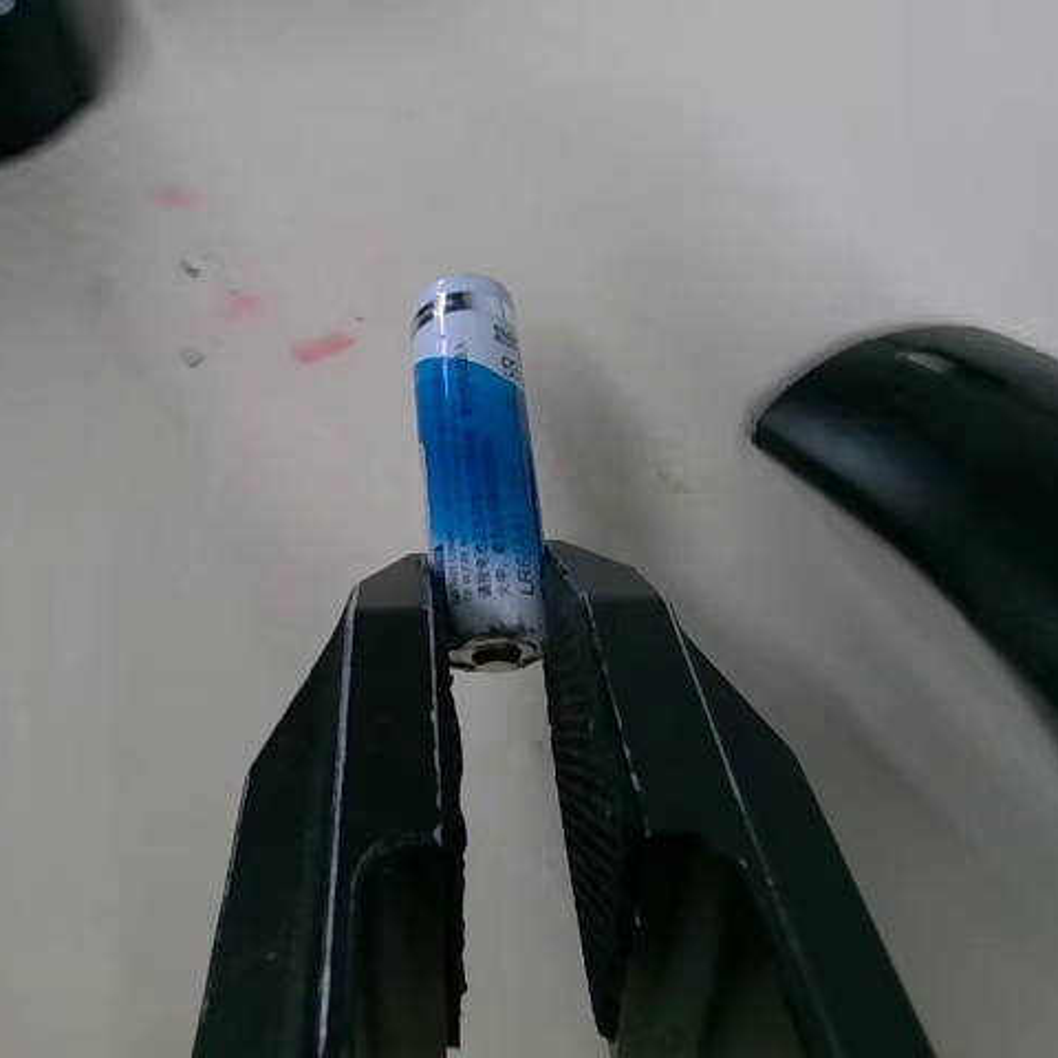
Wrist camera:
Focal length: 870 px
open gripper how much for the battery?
About 13 mm

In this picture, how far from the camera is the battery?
About 103 mm

